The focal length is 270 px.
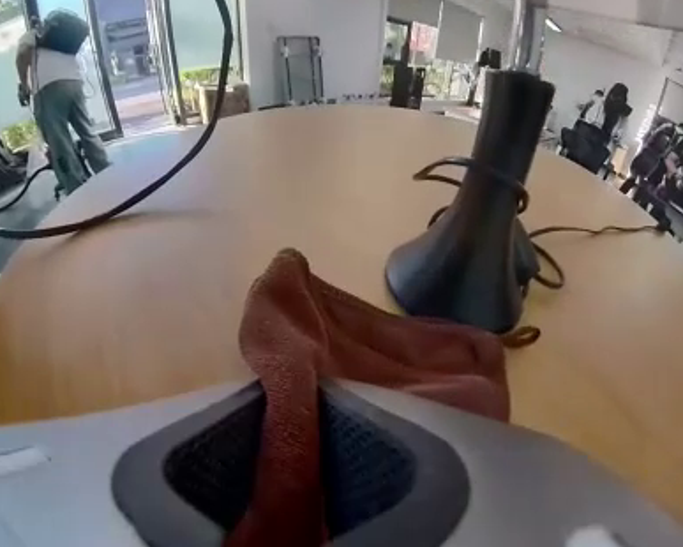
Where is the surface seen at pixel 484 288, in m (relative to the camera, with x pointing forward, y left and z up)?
(0.148, -0.083, -0.009)

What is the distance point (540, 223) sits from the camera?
0.260 m

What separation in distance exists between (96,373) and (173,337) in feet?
0.158

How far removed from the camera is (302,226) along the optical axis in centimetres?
21.3

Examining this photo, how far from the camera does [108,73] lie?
74.21 inches

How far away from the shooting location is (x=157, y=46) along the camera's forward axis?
80.73 inches

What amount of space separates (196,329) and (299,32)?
13.082 feet

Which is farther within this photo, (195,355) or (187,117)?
(187,117)

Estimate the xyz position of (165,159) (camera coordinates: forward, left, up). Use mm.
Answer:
(308, 251, 162)

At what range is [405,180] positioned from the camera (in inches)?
11.66

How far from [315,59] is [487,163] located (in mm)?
3990

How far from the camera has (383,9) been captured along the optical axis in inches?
113.38

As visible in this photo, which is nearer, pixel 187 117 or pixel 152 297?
pixel 152 297

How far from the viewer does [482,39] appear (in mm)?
3867

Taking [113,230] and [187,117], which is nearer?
[113,230]

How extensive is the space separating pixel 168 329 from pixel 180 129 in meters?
3.640

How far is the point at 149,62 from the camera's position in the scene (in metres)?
2.150
